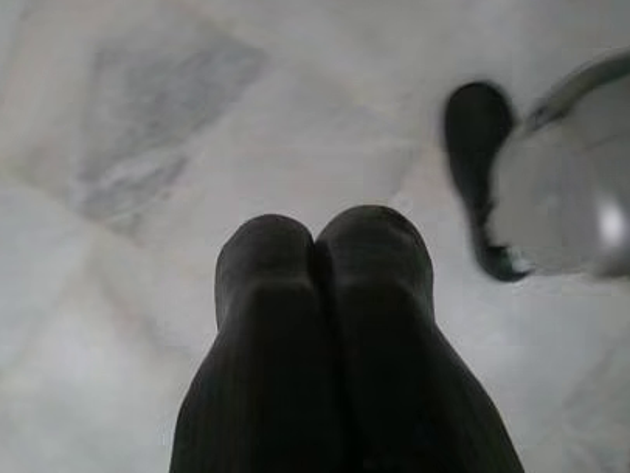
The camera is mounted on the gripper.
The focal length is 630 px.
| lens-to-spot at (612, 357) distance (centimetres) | 64.4 |
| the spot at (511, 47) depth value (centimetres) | 58.3 |
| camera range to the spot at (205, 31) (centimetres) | 59.8 |
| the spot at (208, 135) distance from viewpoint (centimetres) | 62.0 |
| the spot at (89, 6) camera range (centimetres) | 60.1 |
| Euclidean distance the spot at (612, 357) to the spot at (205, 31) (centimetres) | 50.8 |
